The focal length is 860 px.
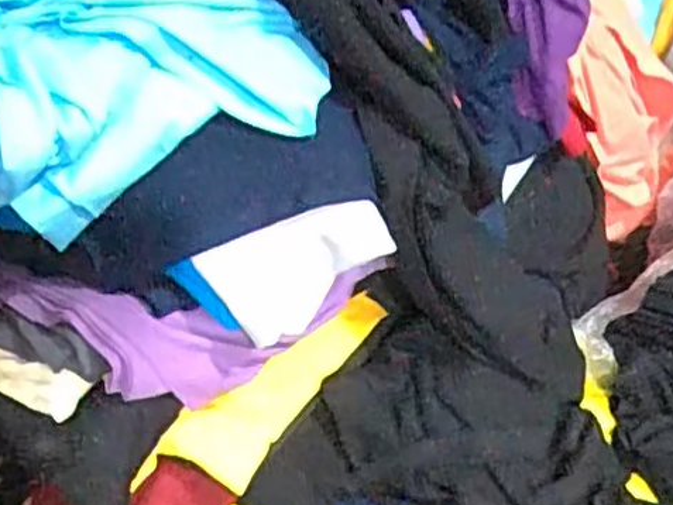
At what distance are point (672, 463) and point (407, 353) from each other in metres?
0.366

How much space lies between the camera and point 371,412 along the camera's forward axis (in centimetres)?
78.0

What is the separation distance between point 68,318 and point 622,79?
3.153ft

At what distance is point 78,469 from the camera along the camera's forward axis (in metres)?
0.647

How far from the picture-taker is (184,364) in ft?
2.048

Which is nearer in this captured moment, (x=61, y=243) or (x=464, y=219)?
(x=61, y=243)

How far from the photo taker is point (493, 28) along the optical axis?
0.934 meters

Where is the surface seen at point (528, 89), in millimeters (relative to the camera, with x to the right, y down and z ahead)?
(209, -178, 959)

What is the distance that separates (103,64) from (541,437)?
1.625 feet

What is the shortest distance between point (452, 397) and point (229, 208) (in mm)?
288

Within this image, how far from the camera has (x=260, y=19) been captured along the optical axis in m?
0.678

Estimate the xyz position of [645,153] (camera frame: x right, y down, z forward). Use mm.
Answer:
(498, -160, 1423)

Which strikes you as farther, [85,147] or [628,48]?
[628,48]

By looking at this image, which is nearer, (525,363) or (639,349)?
(525,363)

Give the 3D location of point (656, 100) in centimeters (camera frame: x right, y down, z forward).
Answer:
(53.0, -25.1, 146.3)

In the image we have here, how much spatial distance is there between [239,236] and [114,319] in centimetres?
10.9

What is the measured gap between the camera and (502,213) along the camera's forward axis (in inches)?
38.48

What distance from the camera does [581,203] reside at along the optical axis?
3.723 feet

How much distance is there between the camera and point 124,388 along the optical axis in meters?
0.614

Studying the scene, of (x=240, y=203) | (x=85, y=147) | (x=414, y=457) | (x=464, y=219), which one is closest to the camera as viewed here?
(x=85, y=147)

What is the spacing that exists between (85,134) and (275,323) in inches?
8.20

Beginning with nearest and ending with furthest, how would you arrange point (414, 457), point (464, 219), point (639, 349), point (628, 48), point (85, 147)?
1. point (85, 147)
2. point (414, 457)
3. point (464, 219)
4. point (639, 349)
5. point (628, 48)

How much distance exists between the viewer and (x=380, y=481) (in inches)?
29.72
